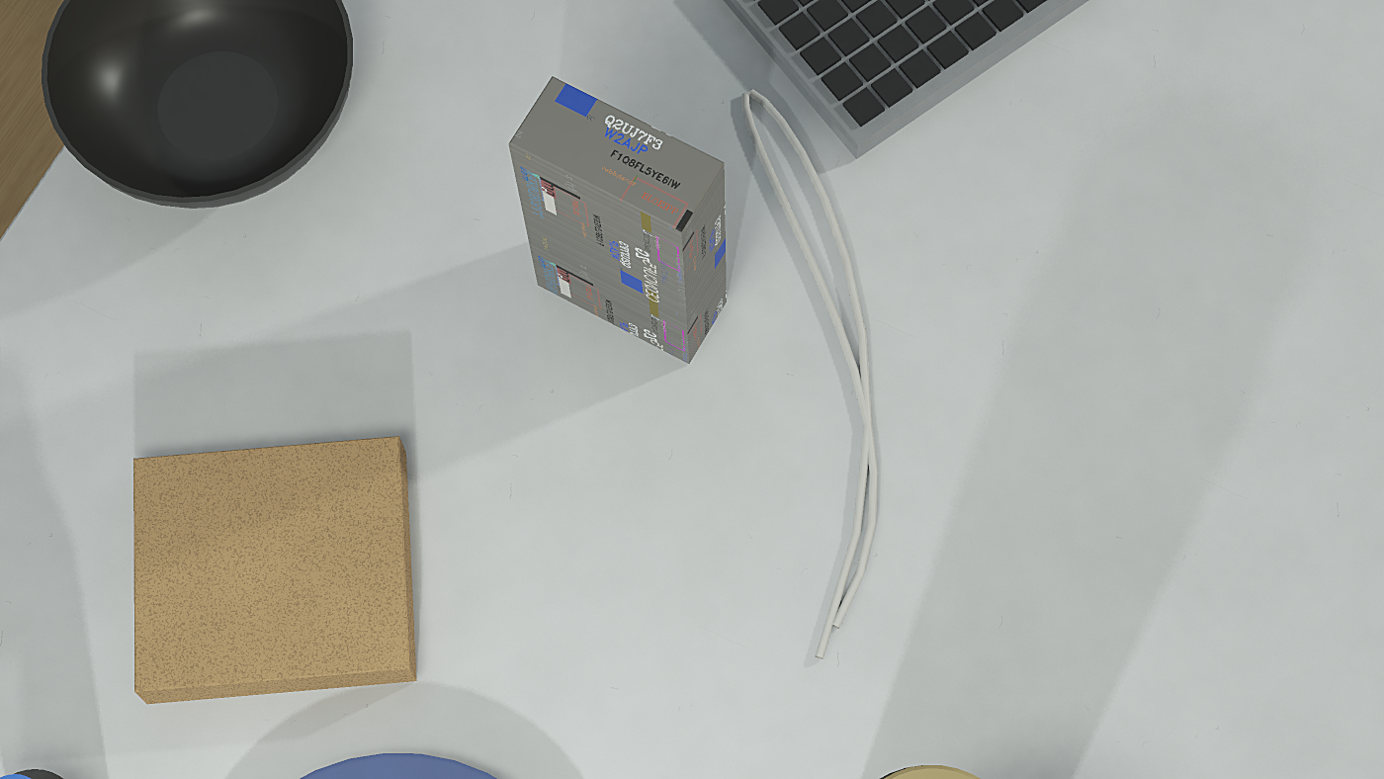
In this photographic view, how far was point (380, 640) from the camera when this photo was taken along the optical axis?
120.4cm

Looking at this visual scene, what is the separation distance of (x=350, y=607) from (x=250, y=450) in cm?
9.8

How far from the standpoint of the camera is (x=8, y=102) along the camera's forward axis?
217.2cm

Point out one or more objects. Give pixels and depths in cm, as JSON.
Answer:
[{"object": "bowl", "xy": [196, 92], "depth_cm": 133.5}]

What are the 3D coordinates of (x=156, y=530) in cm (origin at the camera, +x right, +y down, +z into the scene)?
(-26.7, 7.0, 122.5)

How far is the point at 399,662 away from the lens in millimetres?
1200

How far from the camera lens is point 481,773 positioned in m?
1.188

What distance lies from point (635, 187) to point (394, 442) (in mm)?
206

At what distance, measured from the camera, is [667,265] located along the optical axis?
1166 millimetres

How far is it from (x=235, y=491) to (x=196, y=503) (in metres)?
0.020

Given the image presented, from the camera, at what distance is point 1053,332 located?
4.208ft

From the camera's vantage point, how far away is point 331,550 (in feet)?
4.003

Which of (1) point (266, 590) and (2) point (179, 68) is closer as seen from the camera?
(1) point (266, 590)

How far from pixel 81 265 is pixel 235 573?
0.677 feet

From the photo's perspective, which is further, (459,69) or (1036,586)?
(459,69)

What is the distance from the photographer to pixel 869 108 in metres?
1.310

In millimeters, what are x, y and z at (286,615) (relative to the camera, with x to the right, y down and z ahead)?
(-200, 111, 1209)
